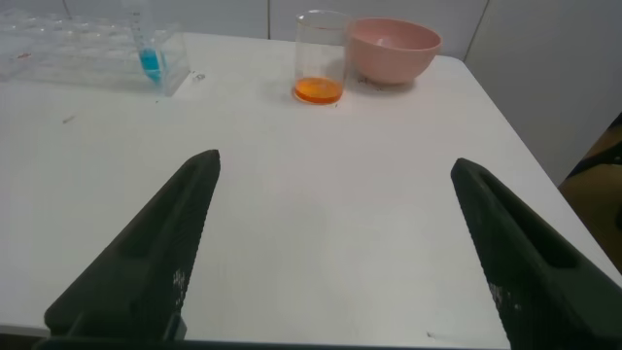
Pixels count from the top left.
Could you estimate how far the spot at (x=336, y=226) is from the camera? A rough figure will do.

Approximately 11 in.

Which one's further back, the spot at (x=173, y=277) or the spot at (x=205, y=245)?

The spot at (x=205, y=245).

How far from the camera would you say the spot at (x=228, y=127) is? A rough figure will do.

Approximately 16 in.

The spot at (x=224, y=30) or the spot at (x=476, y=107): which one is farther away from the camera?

The spot at (x=224, y=30).

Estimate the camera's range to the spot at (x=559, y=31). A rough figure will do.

Approximately 23 in.

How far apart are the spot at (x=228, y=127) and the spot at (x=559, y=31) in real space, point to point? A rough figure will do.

Approximately 25 in.

